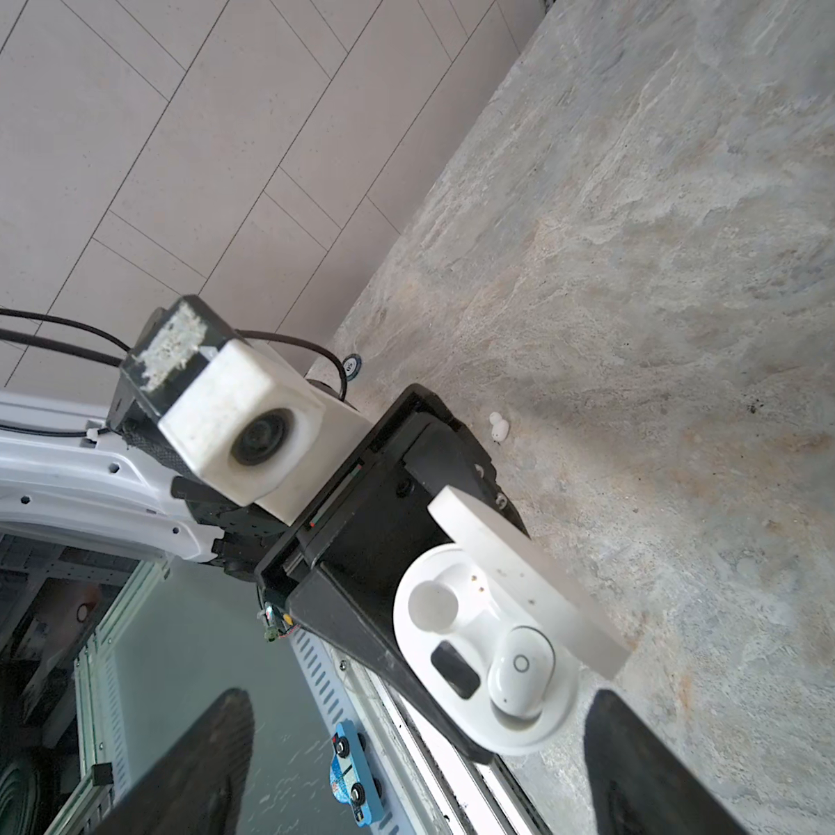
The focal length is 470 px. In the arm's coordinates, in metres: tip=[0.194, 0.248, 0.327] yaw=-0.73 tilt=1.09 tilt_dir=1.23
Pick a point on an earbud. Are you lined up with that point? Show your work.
Earbud: at (522, 665)
Going straight down, the gripper lands at: (495, 719)
Error right in the picture ≈ 0.009 m
Error up in the picture ≈ 0.012 m
Picture right, in the arm's axes = (cos(yaw), sin(yaw)) = (cos(-0.73), sin(-0.73)) = (0.745, -0.667)
Picture up, in the arm's axes = (-sin(yaw), cos(yaw)) = (0.667, 0.745)
Move = error right * picture right + error up * picture up = 0.009 * (0.745, -0.667) + 0.012 * (0.667, 0.745) = (0.015, 0.003) m
Goal = tip + move = (0.194, 0.248) + (0.015, 0.003) = (0.209, 0.251) m
Length of the move = sqrt(0.015^2 + 0.003^2) = 0.015 m
Lined up (within 0.02 m)? 0.015 < 0.02, so yes
